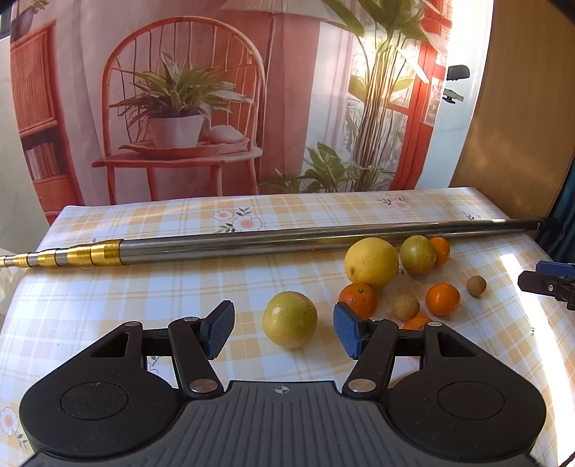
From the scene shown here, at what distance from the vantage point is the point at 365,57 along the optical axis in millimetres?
528

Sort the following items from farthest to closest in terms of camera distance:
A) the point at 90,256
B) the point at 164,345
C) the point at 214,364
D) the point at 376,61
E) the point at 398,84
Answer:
1. the point at 398,84
2. the point at 376,61
3. the point at 90,256
4. the point at 214,364
5. the point at 164,345

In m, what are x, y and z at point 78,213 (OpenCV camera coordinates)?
(-0.342, -0.048, 0.356)

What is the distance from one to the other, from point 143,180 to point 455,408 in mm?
785

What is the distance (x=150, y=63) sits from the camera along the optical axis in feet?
1.536

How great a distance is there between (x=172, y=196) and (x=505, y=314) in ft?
2.605

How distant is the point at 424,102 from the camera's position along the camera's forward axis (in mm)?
612

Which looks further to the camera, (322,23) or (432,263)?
(322,23)

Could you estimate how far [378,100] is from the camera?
1.992ft

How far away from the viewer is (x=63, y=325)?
198mm

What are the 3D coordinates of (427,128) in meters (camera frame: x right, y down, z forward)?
(0.433, -0.341, 0.664)

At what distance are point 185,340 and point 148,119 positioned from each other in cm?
66.1

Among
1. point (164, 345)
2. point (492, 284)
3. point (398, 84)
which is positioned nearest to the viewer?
point (164, 345)

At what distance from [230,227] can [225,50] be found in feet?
1.451

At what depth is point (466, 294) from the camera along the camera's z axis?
0.279 meters

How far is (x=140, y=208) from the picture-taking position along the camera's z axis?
37.4 centimetres

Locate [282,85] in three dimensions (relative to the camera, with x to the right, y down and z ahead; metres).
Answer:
(0.002, -0.376, 0.568)

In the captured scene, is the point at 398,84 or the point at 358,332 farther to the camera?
the point at 398,84

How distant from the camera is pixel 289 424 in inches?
1.87

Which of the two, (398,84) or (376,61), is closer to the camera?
(376,61)

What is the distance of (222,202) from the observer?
399 millimetres

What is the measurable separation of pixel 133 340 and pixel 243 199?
350 millimetres

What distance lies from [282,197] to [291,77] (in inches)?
13.65
